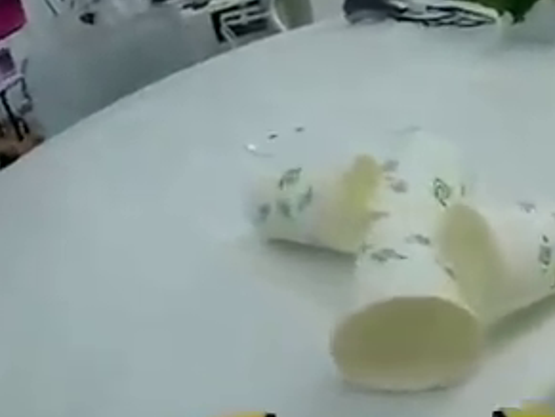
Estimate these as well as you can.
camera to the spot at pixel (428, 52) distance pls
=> 0.65 meters.
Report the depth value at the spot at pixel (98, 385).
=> 0.26 meters.
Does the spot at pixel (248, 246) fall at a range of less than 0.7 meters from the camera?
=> Yes.
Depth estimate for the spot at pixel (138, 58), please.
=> 0.91 meters.
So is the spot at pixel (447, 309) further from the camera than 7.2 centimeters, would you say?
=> Yes.
